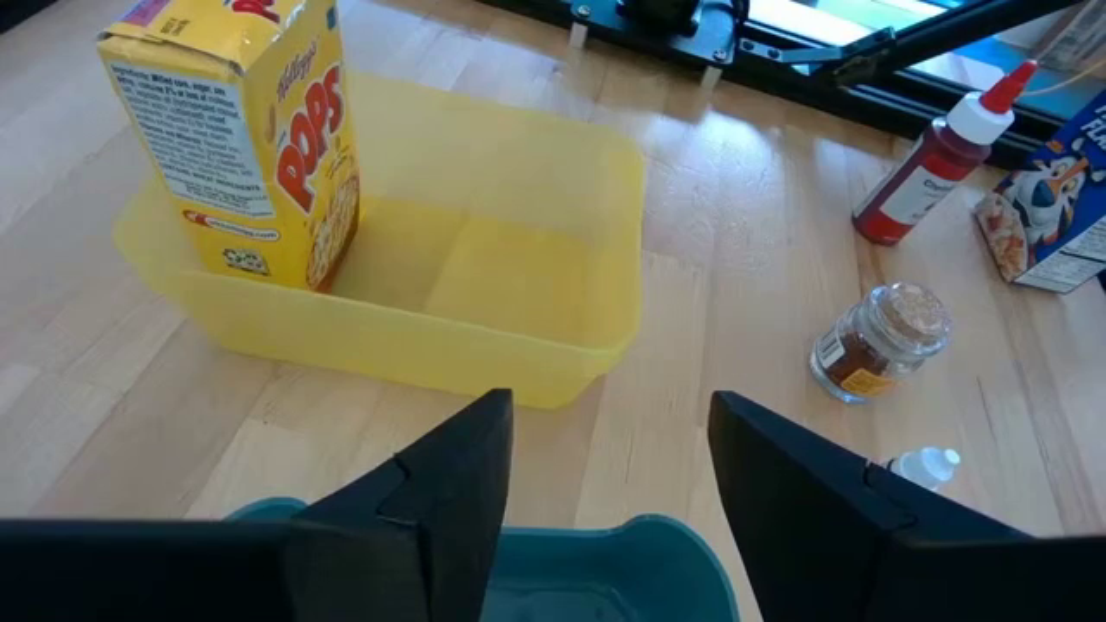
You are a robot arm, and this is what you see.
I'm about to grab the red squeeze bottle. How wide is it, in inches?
1.3 inches
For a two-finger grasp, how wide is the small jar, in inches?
1.5 inches
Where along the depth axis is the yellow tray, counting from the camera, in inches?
11.1 inches
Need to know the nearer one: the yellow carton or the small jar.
The yellow carton
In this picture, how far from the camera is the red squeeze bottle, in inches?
12.0 inches
